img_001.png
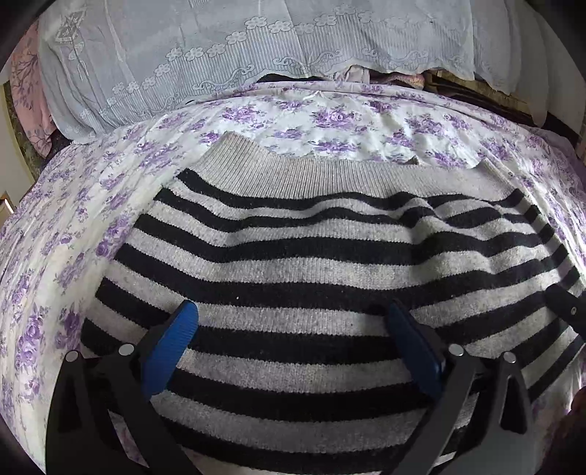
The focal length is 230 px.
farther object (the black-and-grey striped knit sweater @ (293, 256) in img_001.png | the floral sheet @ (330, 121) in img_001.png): floral sheet
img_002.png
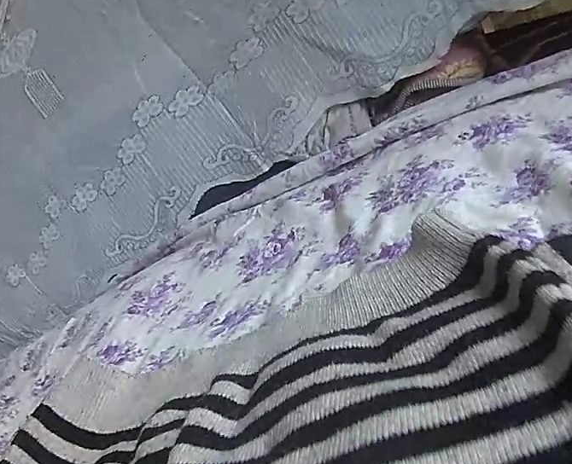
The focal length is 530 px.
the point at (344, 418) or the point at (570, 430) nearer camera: point at (570, 430)
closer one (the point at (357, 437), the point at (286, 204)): point at (357, 437)
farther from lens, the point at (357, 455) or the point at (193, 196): point at (193, 196)
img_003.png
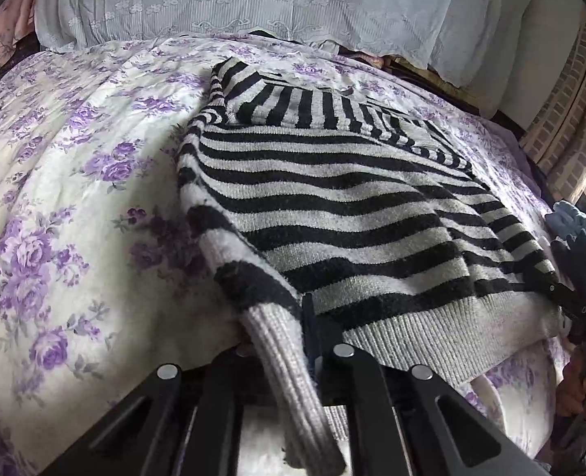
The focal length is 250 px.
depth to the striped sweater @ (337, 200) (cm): 18.0
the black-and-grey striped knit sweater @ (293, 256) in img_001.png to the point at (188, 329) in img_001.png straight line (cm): 6.9
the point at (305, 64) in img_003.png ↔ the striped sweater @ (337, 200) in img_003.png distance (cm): 48.9
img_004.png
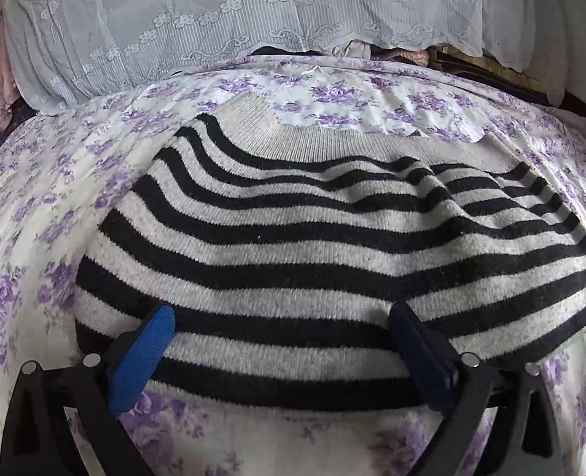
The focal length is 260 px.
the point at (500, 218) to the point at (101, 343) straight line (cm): 26.6
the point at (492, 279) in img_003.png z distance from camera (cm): 15.5
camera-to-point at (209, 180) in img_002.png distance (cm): 78.0
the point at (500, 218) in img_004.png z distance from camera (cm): 14.9
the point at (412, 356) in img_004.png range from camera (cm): 8.2
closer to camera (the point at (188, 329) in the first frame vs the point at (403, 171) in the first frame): point at (188, 329) in the first frame
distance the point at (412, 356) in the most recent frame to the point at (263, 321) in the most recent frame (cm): 6.6
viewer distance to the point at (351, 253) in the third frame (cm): 14.7
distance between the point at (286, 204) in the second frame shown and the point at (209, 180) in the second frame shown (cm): 25.2
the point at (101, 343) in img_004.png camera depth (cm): 9.5
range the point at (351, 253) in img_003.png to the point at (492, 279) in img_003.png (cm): 13.1
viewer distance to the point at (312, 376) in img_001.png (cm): 8.4
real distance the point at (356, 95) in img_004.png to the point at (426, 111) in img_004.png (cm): 11.4
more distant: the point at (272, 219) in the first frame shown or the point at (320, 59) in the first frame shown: point at (320, 59) in the first frame shown
